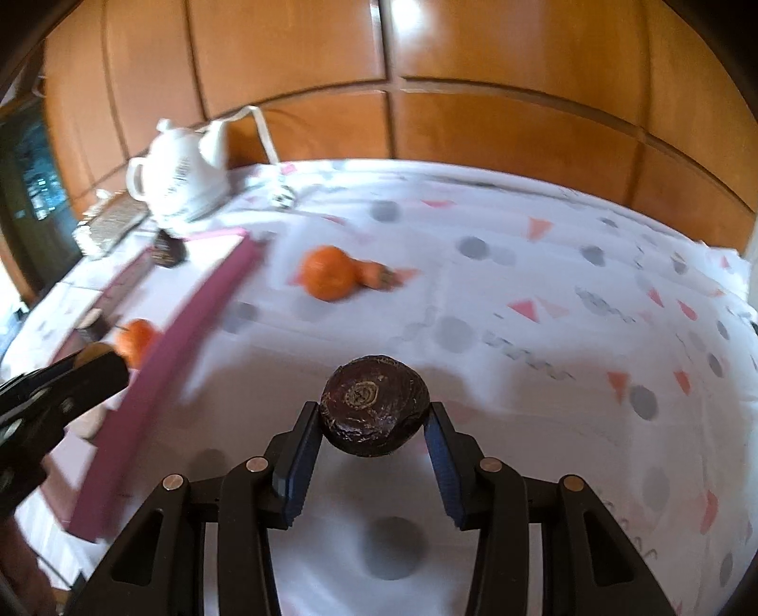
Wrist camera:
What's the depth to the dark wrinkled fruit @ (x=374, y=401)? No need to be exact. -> 11 centimetres.
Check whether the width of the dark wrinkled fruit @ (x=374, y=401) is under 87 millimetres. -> Yes.
